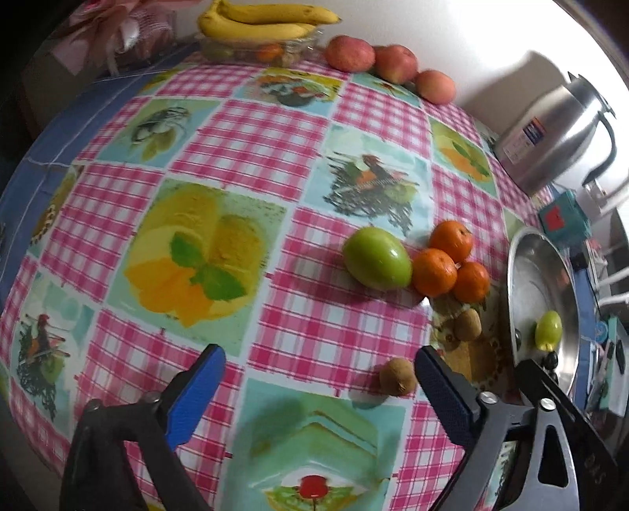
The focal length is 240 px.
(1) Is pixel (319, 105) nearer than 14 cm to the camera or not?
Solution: No
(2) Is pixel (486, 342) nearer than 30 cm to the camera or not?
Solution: Yes
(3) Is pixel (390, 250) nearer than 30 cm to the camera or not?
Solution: Yes
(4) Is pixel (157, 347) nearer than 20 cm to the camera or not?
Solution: Yes
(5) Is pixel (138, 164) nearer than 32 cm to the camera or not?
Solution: Yes
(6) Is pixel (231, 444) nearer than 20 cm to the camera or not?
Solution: Yes
